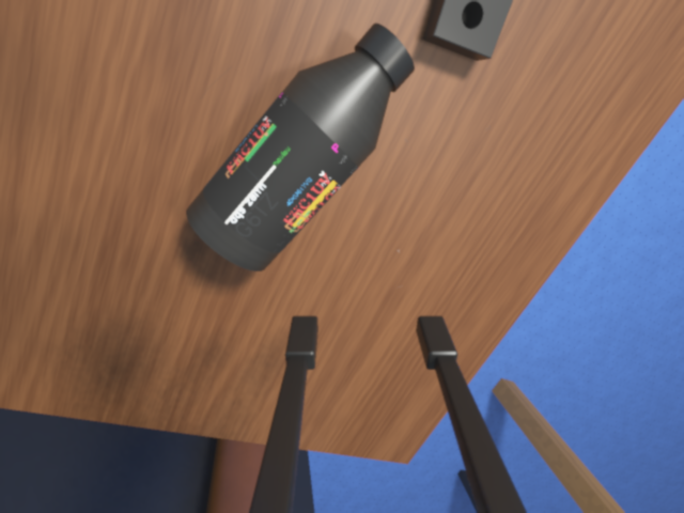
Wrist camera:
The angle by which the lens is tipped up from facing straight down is 28°.
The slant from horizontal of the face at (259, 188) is 19°.
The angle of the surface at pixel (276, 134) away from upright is 48°.
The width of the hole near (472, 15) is 1.3 cm.
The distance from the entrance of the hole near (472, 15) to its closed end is 1.4 cm.
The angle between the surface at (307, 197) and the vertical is 64°.
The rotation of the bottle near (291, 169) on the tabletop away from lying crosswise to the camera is 46°.
